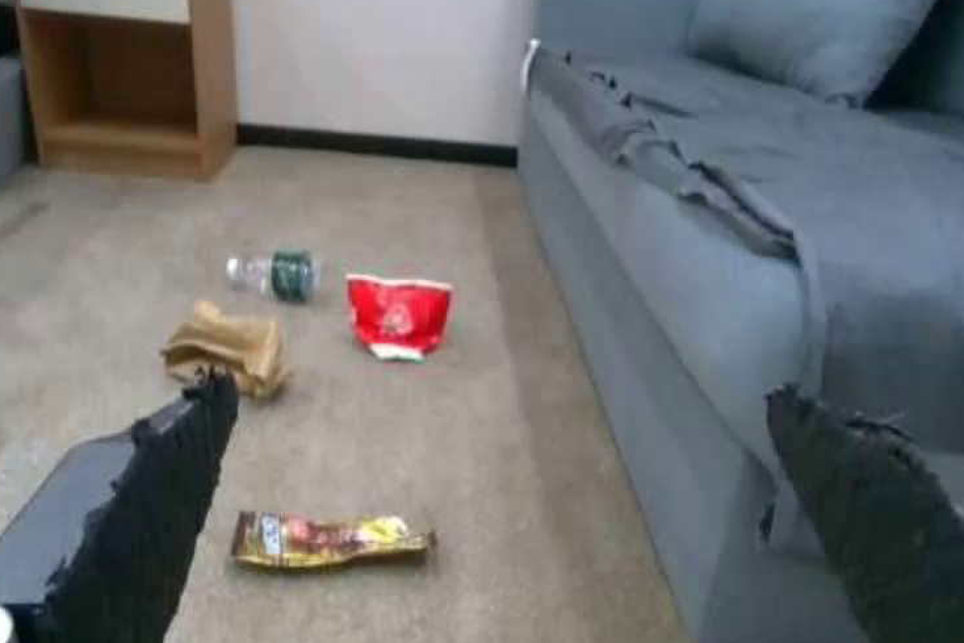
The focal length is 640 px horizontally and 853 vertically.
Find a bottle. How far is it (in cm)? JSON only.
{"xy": [286, 275], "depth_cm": 108.7}
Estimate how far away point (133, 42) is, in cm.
168.7
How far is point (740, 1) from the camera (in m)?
1.34
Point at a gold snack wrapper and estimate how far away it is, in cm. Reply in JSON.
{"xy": [273, 542], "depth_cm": 66.3}
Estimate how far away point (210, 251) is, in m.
1.25
